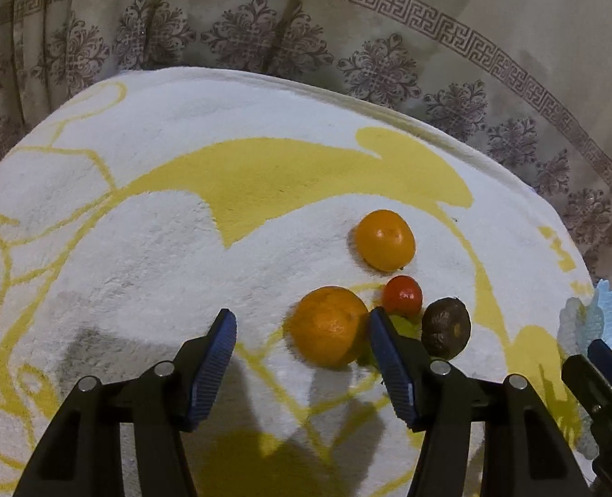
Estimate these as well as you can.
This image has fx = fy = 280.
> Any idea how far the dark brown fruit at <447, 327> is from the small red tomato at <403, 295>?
approx. 0.033 meters
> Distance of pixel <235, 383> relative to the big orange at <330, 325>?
approx. 0.050 meters
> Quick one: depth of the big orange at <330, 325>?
approx. 0.117 meters
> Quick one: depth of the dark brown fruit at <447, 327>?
approx. 0.141 meters
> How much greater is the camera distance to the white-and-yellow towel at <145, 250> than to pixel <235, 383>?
approx. 0.021 meters
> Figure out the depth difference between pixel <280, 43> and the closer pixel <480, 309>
approx. 0.130 meters
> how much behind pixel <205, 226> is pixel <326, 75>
approx. 0.199 meters
